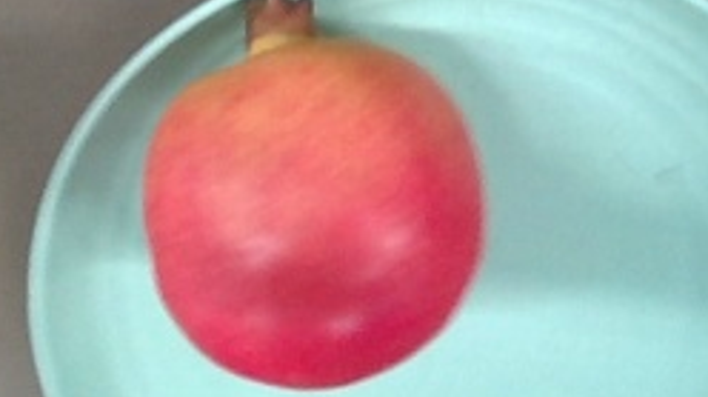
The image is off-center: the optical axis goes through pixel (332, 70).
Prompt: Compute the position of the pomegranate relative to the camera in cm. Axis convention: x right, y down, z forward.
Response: (-0.4, 2.6, 23.4)

